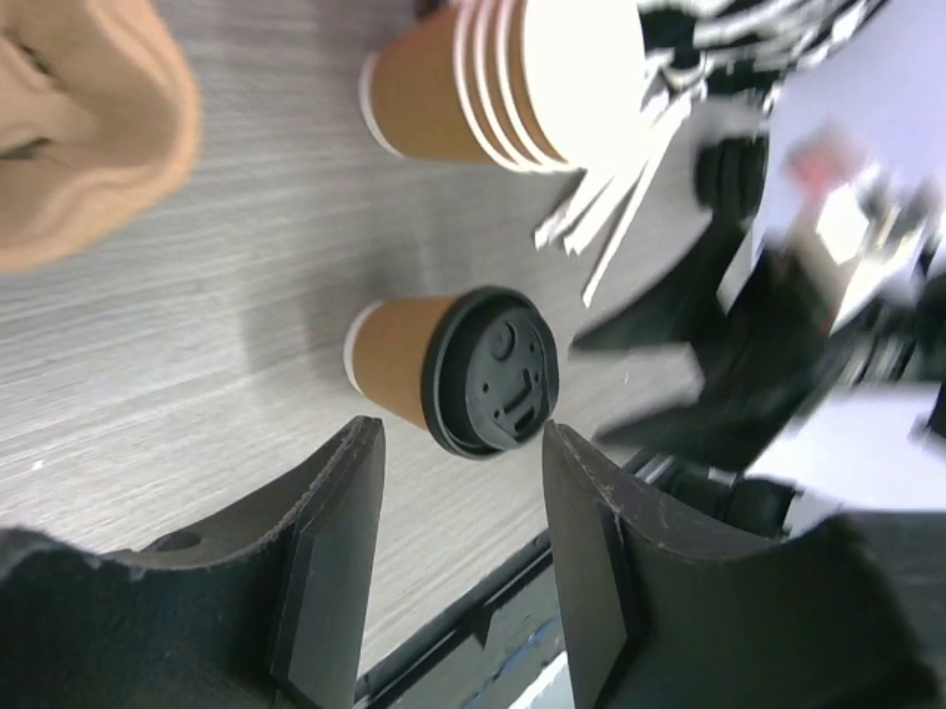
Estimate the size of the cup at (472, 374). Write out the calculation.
True span: about 11.1 cm
Opposite edges: (358, 390), (556, 363)
Span in pixels = sqrt((556 - 358)^2 + (390 - 363)^2) = 200 px
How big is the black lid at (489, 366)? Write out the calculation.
True span: about 8.4 cm
Opposite edges: (489, 288), (489, 455)
Span in pixels = 455 - 288 = 167 px
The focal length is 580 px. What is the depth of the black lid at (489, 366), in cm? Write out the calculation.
Distance from the camera = focal length * true span / span in pixels = 580 * 8.4 / 167 = 29.2 cm
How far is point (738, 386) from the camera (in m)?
0.283
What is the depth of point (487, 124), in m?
0.253
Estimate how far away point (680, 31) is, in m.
0.414
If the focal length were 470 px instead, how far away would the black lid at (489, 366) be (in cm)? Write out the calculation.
Distance from the camera = focal length * true span / span in pixels = 470 * 8.4 / 167 = 23.6 cm
